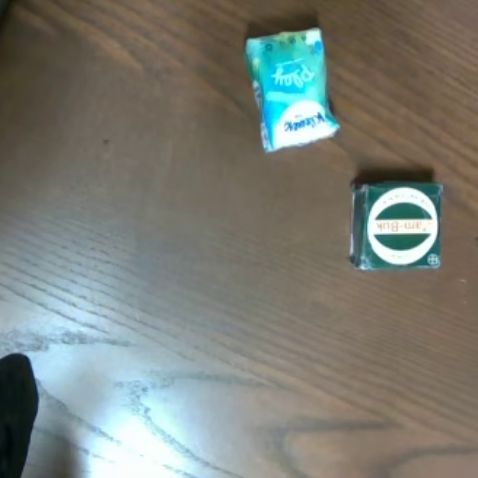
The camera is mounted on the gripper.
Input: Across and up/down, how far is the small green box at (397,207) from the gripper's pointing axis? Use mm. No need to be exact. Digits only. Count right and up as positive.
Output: (100, -73)
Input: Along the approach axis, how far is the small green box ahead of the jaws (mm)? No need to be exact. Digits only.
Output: 240
